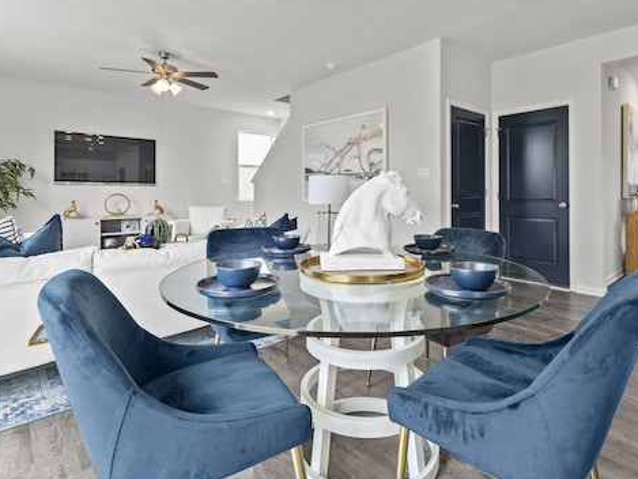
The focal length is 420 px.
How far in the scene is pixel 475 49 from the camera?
13.9 ft

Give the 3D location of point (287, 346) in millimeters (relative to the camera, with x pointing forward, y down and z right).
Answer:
(2673, 675, -189)

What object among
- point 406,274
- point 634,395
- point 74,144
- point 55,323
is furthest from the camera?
point 74,144

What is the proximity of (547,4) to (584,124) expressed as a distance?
130cm

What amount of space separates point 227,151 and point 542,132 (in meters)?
5.28

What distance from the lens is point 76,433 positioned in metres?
1.86

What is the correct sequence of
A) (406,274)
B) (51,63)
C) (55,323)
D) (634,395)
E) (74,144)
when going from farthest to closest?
(74,144) > (51,63) > (634,395) > (406,274) > (55,323)

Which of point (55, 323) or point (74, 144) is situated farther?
point (74, 144)

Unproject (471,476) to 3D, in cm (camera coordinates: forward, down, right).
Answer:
(146, 85, 55)

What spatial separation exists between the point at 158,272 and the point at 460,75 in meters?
3.50

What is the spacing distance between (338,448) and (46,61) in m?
5.43

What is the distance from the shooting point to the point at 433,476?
4.72ft

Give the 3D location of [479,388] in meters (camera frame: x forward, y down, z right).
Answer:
(1.16, 0.42, 0.46)

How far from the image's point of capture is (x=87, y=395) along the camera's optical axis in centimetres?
87

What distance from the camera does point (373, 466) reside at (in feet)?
5.10

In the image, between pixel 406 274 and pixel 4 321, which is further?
pixel 4 321

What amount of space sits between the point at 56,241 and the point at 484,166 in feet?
13.4

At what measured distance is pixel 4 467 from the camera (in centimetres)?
166

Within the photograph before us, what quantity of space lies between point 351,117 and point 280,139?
5.16 feet

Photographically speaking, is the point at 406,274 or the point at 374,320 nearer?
the point at 374,320

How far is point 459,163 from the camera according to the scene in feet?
14.0

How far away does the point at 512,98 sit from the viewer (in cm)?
450

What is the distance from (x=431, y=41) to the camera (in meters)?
4.05
